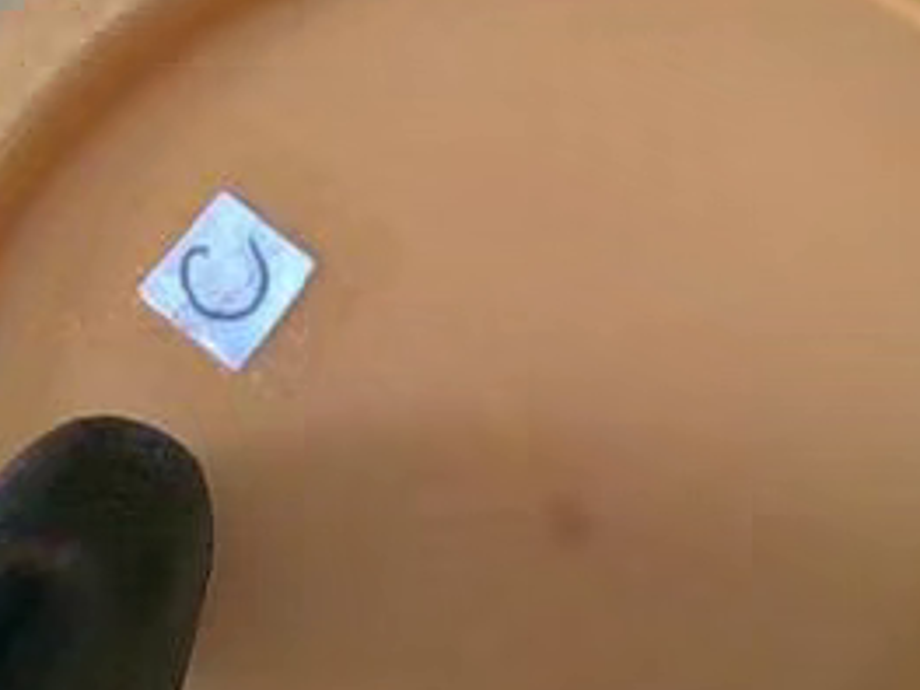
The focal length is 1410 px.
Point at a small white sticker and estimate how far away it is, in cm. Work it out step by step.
Pixel: (222, 281)
Endpoints: (186, 333), (271, 226)
Size in pixels = sqrt((271 - 186)^2 + (333 - 226)^2) = 137 px
Real size: about 1.1 cm
Depth = focal length * real size / size in pixels = 1410 * 1.1 / 137 = 11.3 cm
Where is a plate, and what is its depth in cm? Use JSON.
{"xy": [599, 145], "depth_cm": 11.4}
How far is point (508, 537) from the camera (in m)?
0.107
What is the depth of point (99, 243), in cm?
11.3
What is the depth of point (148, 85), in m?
0.115
